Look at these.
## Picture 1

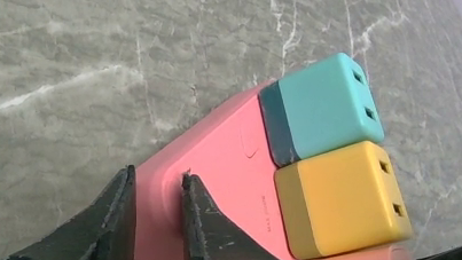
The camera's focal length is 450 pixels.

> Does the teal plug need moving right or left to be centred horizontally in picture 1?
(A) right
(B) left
B
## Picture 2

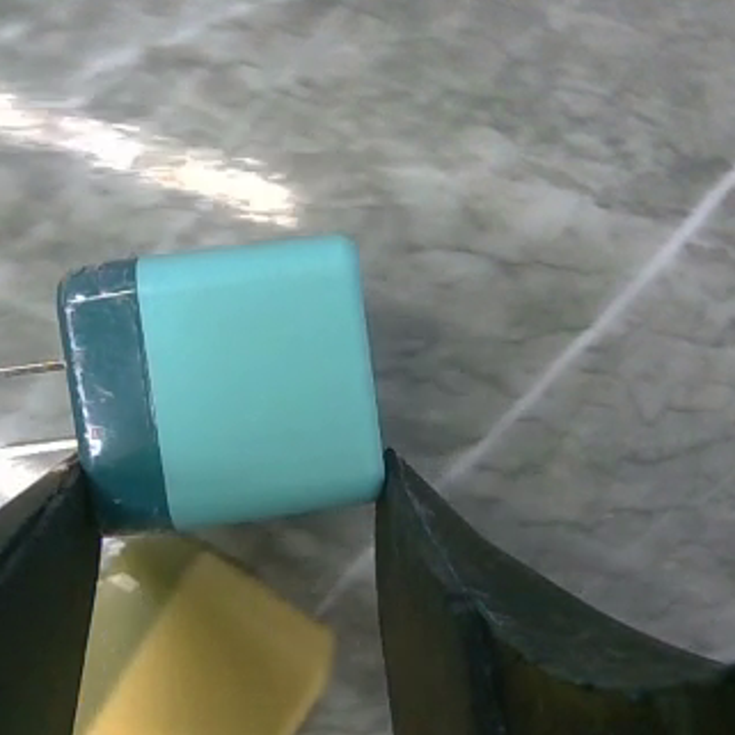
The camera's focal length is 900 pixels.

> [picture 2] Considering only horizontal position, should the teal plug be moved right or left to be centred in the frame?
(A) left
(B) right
B
